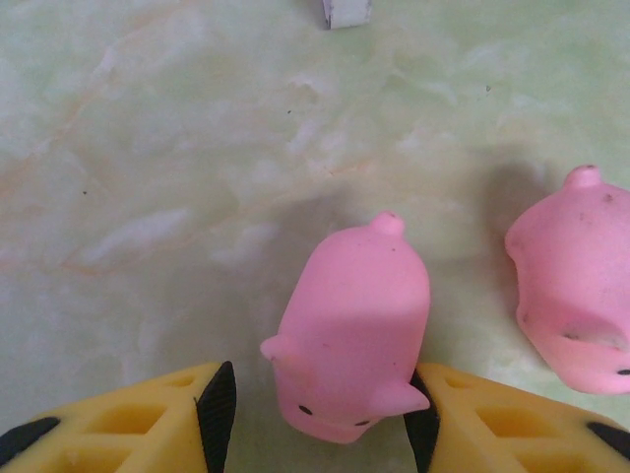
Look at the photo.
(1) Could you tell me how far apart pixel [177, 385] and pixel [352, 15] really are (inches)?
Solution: Approx. 4.0 in
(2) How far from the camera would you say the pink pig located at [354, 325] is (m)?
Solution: Approx. 0.074 m
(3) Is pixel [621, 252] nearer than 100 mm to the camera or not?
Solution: Yes
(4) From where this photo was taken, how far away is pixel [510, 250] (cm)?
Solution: Approx. 9.2 cm
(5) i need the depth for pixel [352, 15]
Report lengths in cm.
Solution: Approx. 10.6 cm
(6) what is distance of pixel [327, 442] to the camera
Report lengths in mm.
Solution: Approx. 95 mm
